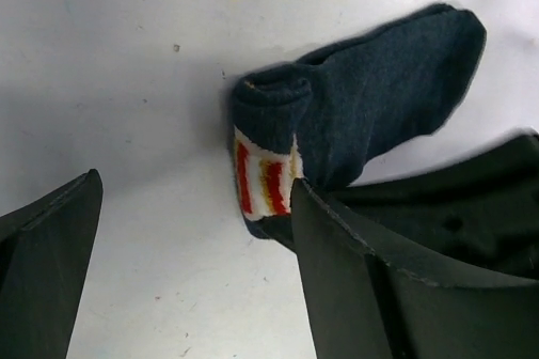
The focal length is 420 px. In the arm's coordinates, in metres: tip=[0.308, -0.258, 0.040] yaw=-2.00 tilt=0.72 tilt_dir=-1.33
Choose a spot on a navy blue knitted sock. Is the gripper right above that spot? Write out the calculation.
Navy blue knitted sock: pixel (314, 116)
Where the gripper would land: (156, 151)
Offset right in the image ≈ 0.076 m
Offset up in the image ≈ 0.003 m
Image right, in the arm's axes = (cos(yaw), sin(yaw)) = (cos(-2.00), sin(-2.00)) = (-0.416, -0.909)
Image up, in the arm's axes = (-sin(yaw), cos(yaw)) = (0.909, -0.416)
Move = offset right × image right + offset up × image up = 0.076 × (-0.416, -0.909) + 0.003 × (0.909, -0.416) = (-0.029, -0.070) m
New position = tip + move = (0.308, -0.258) + (-0.029, -0.070) = (0.279, -0.328) m
Length of the move = √((-0.029)² + (-0.070)²) = 0.076 m
Lined up (within 0.02 m)? 0.076 ≥ 0.02, so no
